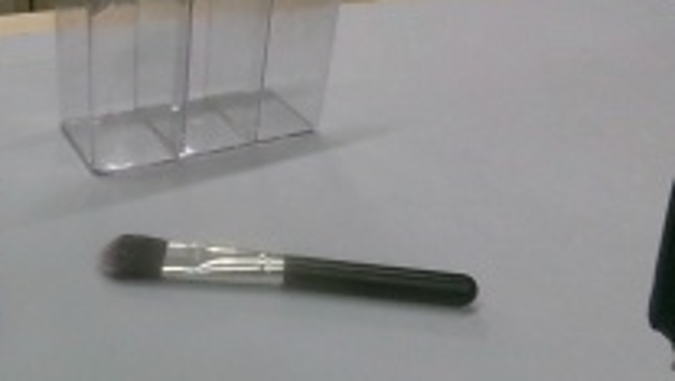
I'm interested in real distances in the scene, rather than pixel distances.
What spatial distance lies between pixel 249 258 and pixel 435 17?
0.359 metres

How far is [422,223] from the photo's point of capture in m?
0.326

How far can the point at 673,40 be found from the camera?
607mm

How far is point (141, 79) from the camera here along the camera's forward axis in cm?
29.9

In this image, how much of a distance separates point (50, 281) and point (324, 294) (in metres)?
0.103

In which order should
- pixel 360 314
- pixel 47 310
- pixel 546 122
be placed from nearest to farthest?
1. pixel 47 310
2. pixel 360 314
3. pixel 546 122

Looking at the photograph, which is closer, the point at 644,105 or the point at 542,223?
the point at 542,223

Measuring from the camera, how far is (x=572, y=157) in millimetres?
405

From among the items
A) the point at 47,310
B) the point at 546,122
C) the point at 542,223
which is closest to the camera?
the point at 47,310

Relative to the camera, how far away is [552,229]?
0.341 metres

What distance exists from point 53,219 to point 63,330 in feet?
0.214

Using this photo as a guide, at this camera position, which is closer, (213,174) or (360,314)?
(360,314)

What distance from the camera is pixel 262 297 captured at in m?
0.267

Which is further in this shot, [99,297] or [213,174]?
[213,174]

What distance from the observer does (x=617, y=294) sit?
306mm

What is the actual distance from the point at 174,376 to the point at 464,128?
0.243 metres

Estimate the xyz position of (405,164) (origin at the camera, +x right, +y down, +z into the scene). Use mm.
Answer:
(34, -14, 370)

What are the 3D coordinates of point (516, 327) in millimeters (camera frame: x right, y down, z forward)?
(66, 51, 278)

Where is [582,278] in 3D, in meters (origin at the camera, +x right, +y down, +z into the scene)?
(0.101, 0.036, 0.312)

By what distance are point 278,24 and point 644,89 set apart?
29.4 cm

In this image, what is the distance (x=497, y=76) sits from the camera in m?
0.491

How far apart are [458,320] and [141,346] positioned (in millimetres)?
118

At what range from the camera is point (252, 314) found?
259mm
